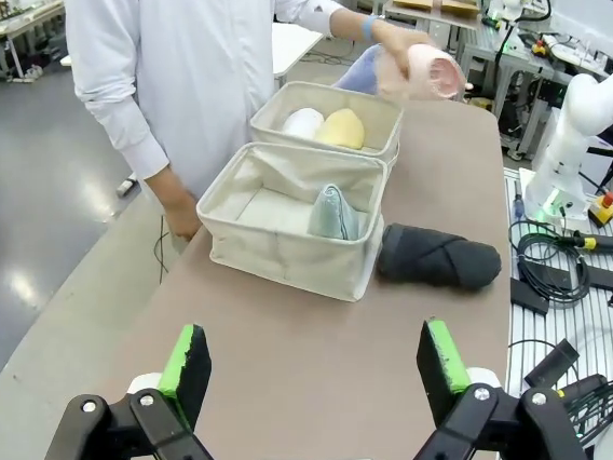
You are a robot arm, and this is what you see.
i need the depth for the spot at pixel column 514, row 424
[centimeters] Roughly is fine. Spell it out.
nine centimetres
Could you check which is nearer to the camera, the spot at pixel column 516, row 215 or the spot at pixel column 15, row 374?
the spot at pixel column 516, row 215
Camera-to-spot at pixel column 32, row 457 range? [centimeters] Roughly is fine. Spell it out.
one hundred seven centimetres
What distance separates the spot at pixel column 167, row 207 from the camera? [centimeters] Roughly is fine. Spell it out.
eighty centimetres
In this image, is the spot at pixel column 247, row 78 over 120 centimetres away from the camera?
nope
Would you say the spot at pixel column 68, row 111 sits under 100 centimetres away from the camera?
nope
